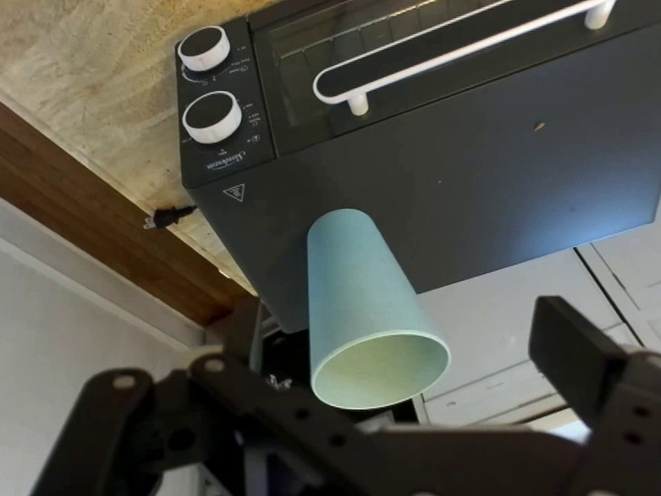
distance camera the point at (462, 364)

Looks like 63.4 in.

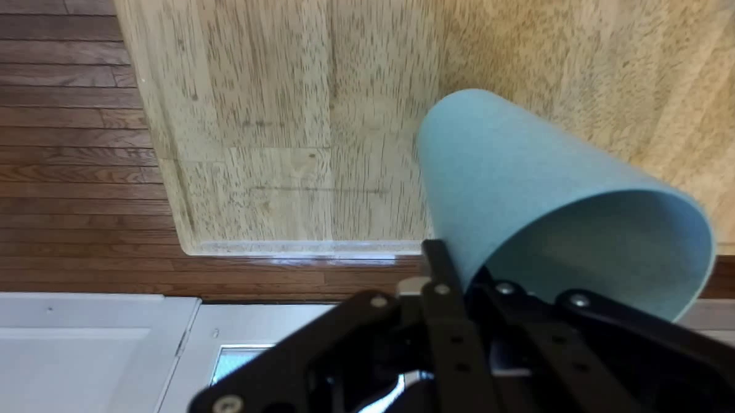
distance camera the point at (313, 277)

Looks like 62.7 in.

